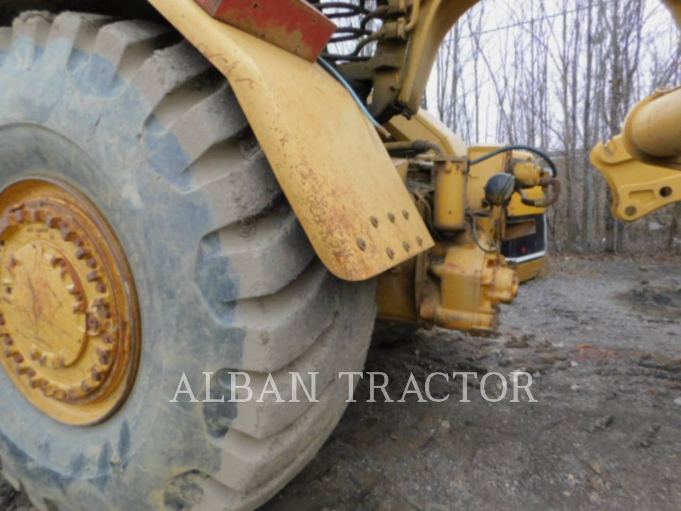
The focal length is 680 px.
What's the as-the-crow-flies distance from pixel (x=211, y=318) to the yellow steel casting at (x=467, y=286)? No need to be exact.
1.4 m.

Say how far the black hose at (x=519, y=148) is from the blue wire at (x=350, y=91). No need to be exact.
1.2 m.

Tell me how much more distant the black hose at (x=519, y=148) is than pixel (x=165, y=339). No need to be exact.
1.3 m.

The yellow steel casting at (x=467, y=286) and the blue wire at (x=350, y=91): which of them is farther from the lens?
The yellow steel casting.

Please tell me the depth of pixel (x=121, y=156) as seen from the camera. No need to be exact.
2.1 m.

Give an estimate of the distance between pixel (x=165, y=339) and pixel (x=174, y=401). No need to be exact.
0.2 m.

How far is pixel (x=174, y=401) from where the picture was taken? No need to be exact.
2.2 m.

